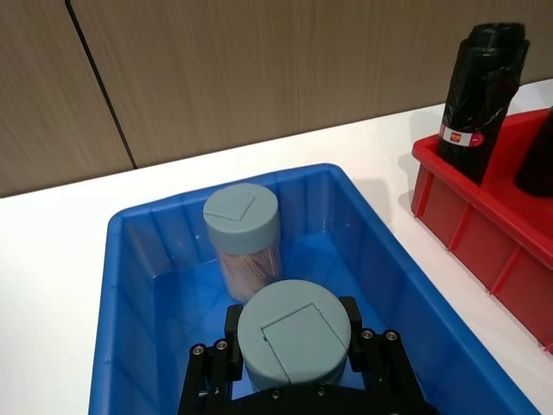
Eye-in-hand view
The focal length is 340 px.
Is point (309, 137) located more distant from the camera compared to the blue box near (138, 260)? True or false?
True

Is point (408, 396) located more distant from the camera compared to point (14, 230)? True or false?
False

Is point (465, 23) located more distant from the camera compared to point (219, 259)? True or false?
True

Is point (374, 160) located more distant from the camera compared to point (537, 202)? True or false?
True

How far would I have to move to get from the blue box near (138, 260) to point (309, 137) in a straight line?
~28.3 centimeters

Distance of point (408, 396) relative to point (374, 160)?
~30.8 centimeters

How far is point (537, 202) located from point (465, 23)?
~26.3 centimeters

